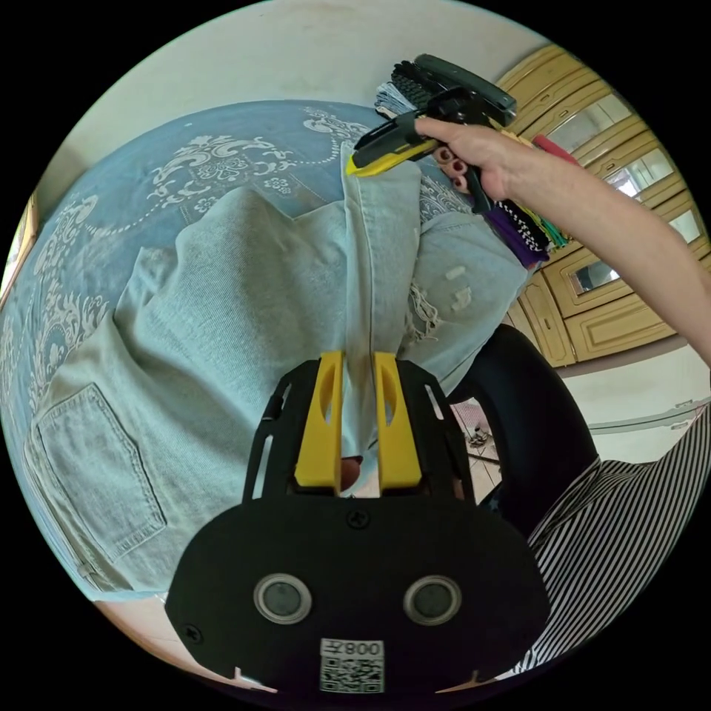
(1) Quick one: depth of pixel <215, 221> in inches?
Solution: 7.6 in
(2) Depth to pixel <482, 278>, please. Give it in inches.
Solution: 21.1 in
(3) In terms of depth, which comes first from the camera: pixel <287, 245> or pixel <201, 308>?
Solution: pixel <201, 308>
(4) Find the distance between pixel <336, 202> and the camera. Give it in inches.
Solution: 16.2 in
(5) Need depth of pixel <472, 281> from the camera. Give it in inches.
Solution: 19.6 in
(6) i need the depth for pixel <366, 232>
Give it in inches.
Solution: 14.5 in
